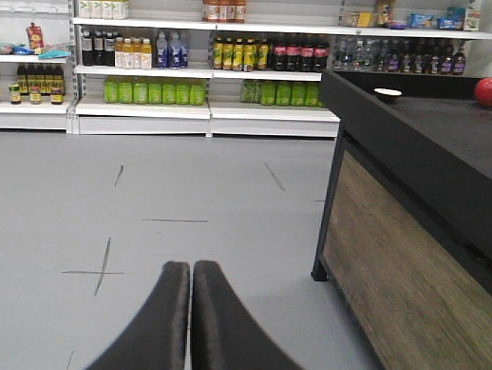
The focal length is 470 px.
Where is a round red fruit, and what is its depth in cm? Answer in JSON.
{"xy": [486, 91], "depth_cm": 141.8}
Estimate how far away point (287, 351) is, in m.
1.397
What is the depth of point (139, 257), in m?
1.853
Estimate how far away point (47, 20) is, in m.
3.234
